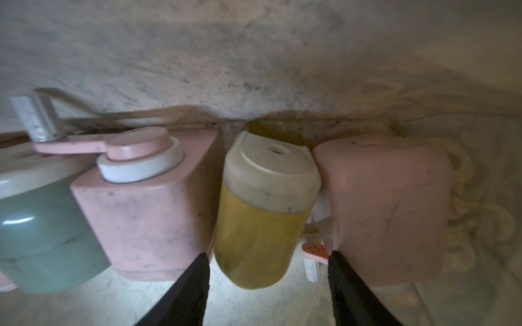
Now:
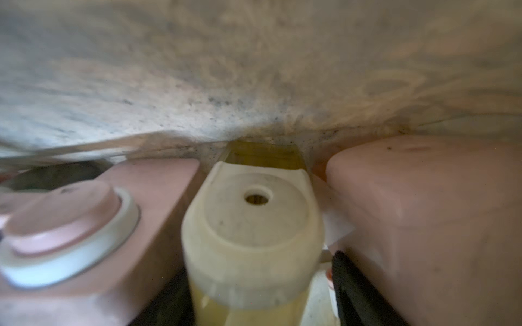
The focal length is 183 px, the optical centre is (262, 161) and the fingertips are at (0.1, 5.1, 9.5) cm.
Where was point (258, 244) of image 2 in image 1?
[281, 172]
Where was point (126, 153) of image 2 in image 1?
[166, 124]
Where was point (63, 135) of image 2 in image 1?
[128, 103]
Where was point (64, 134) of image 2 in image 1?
[129, 101]
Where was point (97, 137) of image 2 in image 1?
[150, 106]
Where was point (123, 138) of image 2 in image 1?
[169, 109]
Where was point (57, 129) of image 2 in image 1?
[126, 97]
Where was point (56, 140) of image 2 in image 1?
[121, 106]
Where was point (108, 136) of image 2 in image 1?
[159, 107]
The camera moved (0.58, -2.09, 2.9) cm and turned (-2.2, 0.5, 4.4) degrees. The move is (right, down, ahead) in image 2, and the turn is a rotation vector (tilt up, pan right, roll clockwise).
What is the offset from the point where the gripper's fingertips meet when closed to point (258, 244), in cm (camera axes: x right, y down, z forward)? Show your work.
Same point in image 1: (281, 172)
Lens distortion: small
Corrected for the turn = (281, 172) rotated by (2.2, -0.5, -4.4) degrees = (280, 164)
Shift in y = 164 - 244 = -80 px
Pixels from centre = 164 - 161 = 3 px
Depth = (focal length · move down - pixels from centre · move ahead) / shift = (183 · (-2.09) - 3 · 2.9) / (-80) = (-382.47 - 8.7) / (-80) = -391.17 / (-80) = 4.9 cm
Right of the camera = (x - centre x) · depth / focal length = (258 - 262) · 4.9 / 183 = -0.1 cm
Down from the camera = (y - centre y) · depth / focal length = (244 - 161) · 4.9 / 183 = 2.2 cm
From the fingertips = (right, down, depth) - fingertips = (-0.1, 2.2, 4.9) - (0.1, 5.1, 9.5) = (-0.2, -2.9, -4.6) cm
Is that point where the fingertips would close? no
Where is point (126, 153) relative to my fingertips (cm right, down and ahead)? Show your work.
Same point in image 1: (166, 124)
Lens distortion: small
Corrected for the turn = (166, 124) rotated by (2.2, -0.5, -4.4) degrees = (160, 124)
Shift in x = 160 - 126 = 34 px
Pixels from centre = 160 - 262 = -102 px
Depth = (focal length · move right - pixels from centre · move ahead) / shift = (183 · 0.58 - (-102) · 2.9) / 34 = (106.14 - (-295.8)) / 34 = 401.94 / 34 = 11.8 cm
Right of the camera = (x - centre x) · depth / focal length = (126 - 262) · 11.8 / 183 = -8.8 cm
Down from the camera = (y - centre y) · depth / focal length = (153 - 161) · 11.8 / 183 = -0.5 cm
From the fingertips = (right, down, depth) - fingertips = (-8.8, -0.5, 11.8) - (0.1, 5.1, 9.5) = (-8.9, -5.6, 2.3) cm
Is that point where the fingertips would close? no
